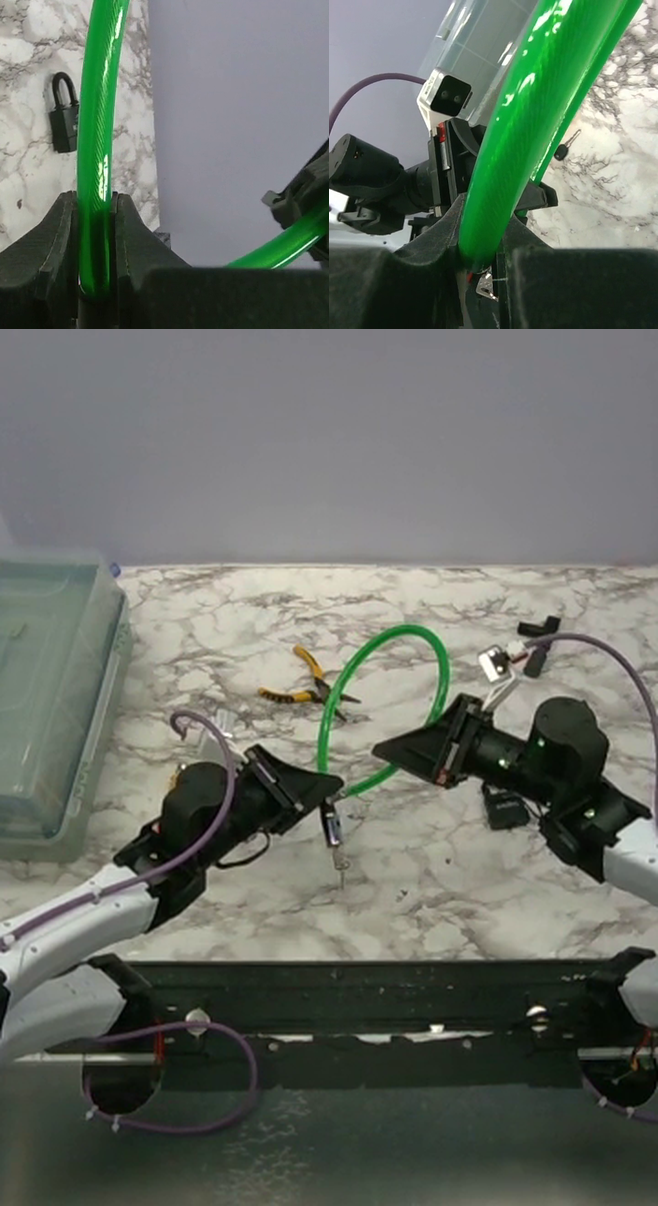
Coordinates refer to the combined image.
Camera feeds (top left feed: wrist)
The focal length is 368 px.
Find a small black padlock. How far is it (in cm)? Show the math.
Position in the image: (65, 119)
Edges: (62, 153), (65, 73)
Span in pixels = sqrt((65 - 62)**2 + (153 - 73)**2) = 80 px
Physical span ~ 9.2 cm
Distance from the camera = focal length * physical span / span in pixels = 368 * 9.2 / 80 = 42.3 cm
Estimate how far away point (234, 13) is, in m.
0.710
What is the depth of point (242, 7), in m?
0.703
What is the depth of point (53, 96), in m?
0.407
